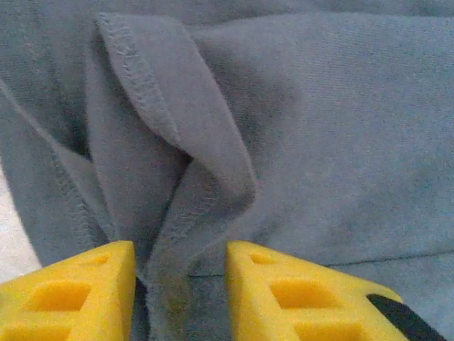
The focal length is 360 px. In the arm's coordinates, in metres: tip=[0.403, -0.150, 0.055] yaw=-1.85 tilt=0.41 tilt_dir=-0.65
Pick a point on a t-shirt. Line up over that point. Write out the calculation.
T-shirt: pixel (164, 132)
Going straight down, the gripper lands at: (173, 241)
Error right in the image ≈ -0.002 m
Error up in the image ≈ 0.033 m
Image right, in the arm's axes = (cos(yaw), sin(yaw)) = (cos(-1.85), sin(-1.85)) = (-0.276, -0.961)
Image up, in the arm's axes = (-sin(yaw), cos(yaw)) = (0.961, -0.276)
Move = error right × image right + error up × image up = -0.002 × (-0.276, -0.961) + 0.033 × (0.961, -0.276) = (0.032, -0.007) m
Goal = tip + move = (0.403, -0.150) + (0.032, -0.007) = (0.435, -0.157) m
Distance to move = √(0.032² + (-0.007)²) = 0.033 m
Lined up already (within 0.02 m)? 0.033 ≥ 0.02, so no
